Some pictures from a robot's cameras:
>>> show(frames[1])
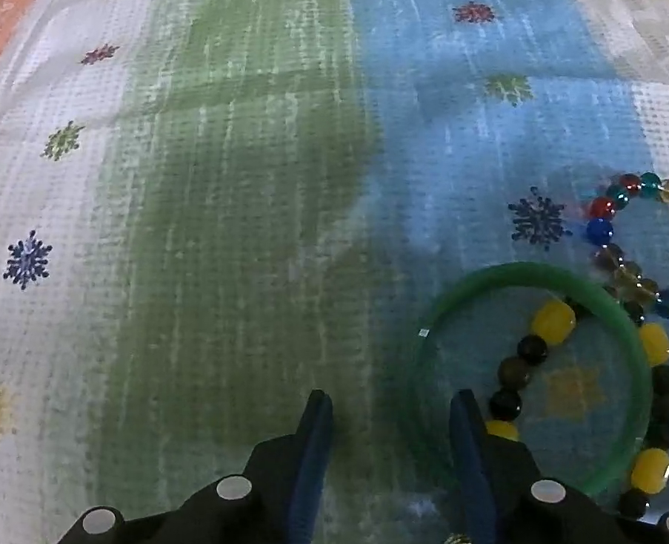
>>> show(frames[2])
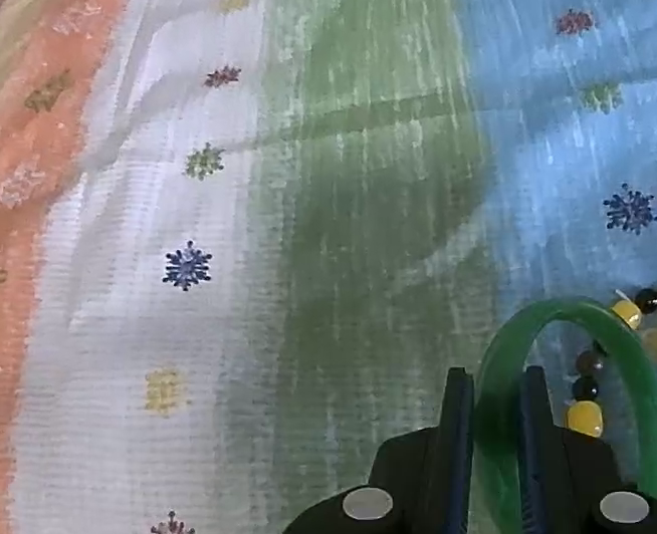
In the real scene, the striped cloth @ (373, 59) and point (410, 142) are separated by 6 centimeters, point to point.
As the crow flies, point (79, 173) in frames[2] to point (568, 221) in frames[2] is 25 centimeters.
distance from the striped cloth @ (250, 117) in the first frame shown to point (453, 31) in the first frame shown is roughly 10 centimeters
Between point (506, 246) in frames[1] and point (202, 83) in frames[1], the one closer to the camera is point (506, 246) in frames[1].
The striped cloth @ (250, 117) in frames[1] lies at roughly 17 centimeters from the camera.
